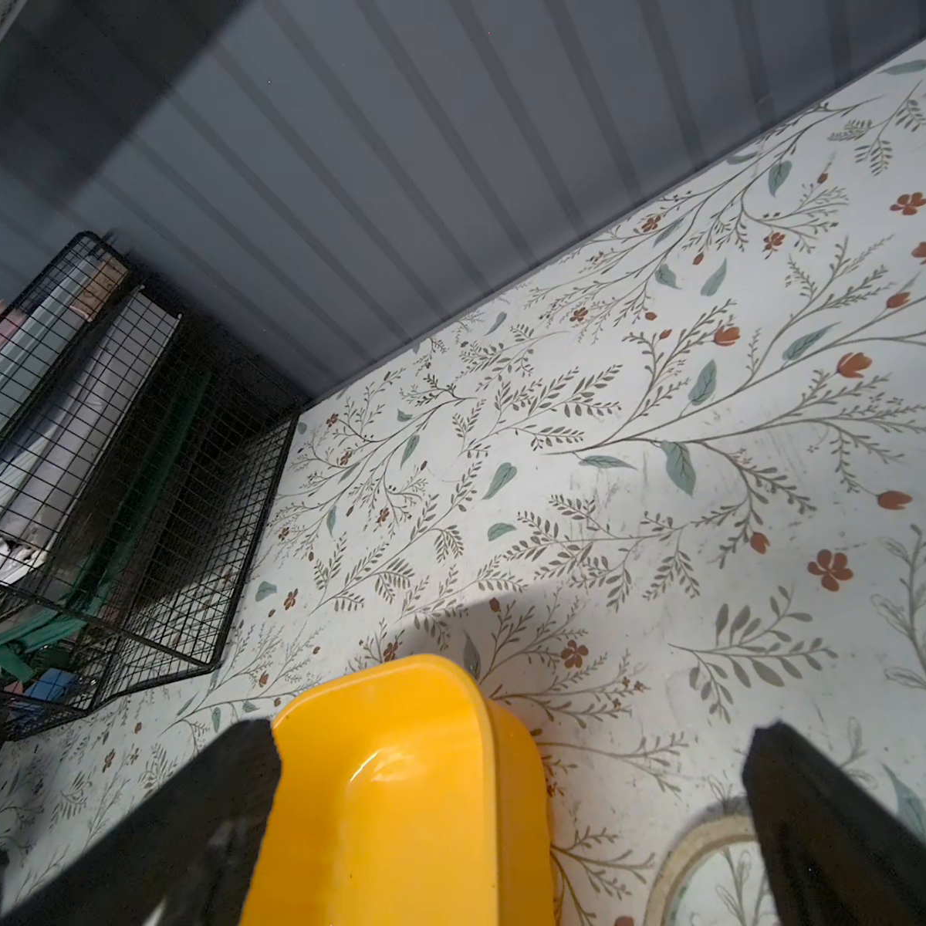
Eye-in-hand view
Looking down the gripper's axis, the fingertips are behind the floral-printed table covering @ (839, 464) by 159 millimeters.
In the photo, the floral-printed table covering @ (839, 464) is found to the right of the gripper.
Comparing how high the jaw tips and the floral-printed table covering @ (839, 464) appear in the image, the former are lower.
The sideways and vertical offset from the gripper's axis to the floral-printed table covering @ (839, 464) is 154 millimeters to the right and 28 millimeters down.
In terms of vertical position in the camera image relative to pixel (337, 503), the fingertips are further down.
